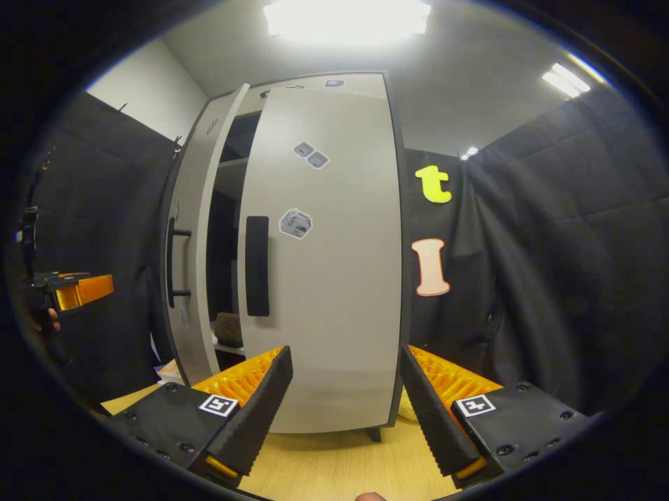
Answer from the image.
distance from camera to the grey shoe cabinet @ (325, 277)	34.9 cm.
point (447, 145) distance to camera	116.4 cm.
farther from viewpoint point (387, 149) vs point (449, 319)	Point (449, 319).
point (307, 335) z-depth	34.4 cm.
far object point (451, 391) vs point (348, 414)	Point (348, 414).
